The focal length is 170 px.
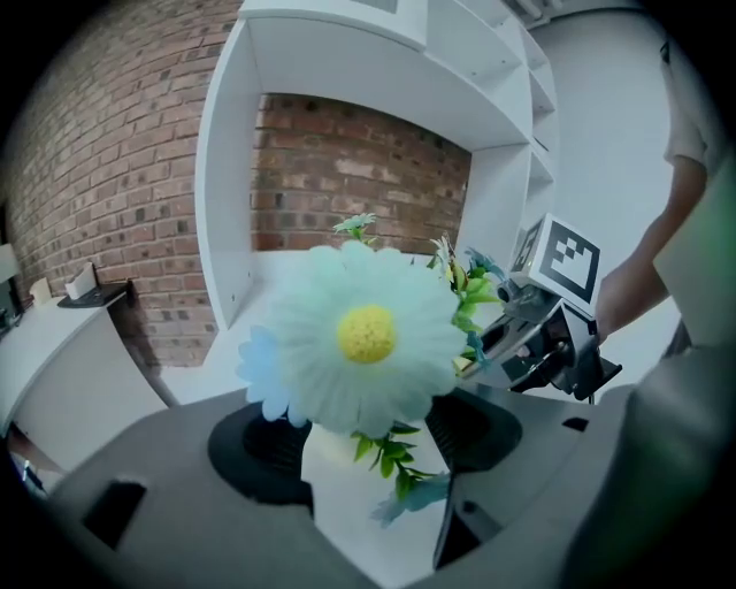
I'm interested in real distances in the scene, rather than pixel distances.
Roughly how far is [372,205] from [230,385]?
1.899ft

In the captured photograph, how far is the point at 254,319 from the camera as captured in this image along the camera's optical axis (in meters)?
0.280

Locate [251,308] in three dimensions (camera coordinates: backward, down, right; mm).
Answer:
(-306, 30, -232)

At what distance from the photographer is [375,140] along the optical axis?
1.461ft

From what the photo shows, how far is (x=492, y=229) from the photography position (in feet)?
1.579

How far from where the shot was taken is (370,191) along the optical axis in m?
0.515

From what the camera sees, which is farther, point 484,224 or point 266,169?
point 484,224

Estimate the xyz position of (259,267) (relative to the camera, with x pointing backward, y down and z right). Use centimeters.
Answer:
(-41.9, -7.1, -29.2)

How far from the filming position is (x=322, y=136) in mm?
392

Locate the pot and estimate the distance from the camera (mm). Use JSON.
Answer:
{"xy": [327, 442], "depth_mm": 126}

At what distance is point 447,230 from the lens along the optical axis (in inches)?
27.15

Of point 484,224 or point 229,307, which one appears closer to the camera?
point 229,307

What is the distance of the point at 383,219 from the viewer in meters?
0.571

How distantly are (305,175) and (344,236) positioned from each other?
8.72 inches

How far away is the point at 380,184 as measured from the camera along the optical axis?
0.515 m

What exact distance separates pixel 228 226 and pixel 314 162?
32.8 centimetres

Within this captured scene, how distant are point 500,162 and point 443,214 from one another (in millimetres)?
292

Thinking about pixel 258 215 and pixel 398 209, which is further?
pixel 398 209
